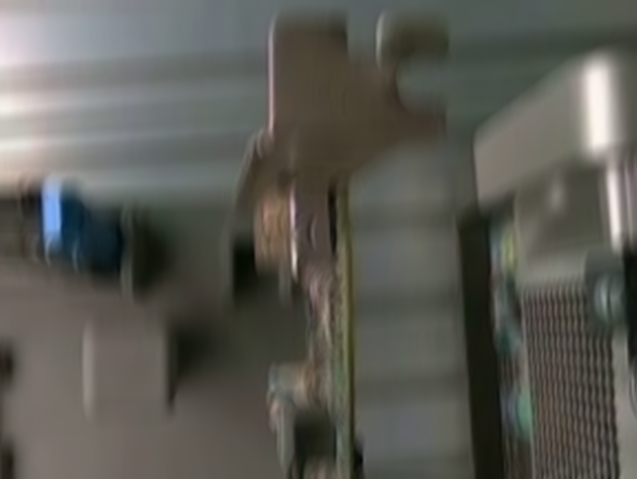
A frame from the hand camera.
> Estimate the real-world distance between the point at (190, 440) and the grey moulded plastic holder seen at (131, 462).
3.0 cm
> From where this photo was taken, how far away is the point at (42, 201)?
26.3 cm
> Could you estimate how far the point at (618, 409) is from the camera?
28.5 cm
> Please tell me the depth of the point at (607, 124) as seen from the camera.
27.0 cm
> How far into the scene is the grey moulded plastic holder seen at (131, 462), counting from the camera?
40.2 cm
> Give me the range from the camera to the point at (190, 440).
40.6 cm
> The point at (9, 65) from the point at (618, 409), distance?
31.5 cm
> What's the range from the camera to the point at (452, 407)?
42.3 cm
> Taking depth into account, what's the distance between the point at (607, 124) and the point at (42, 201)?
17.1 cm
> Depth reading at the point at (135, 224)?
38.5 cm
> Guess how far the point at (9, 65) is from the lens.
42.2 cm
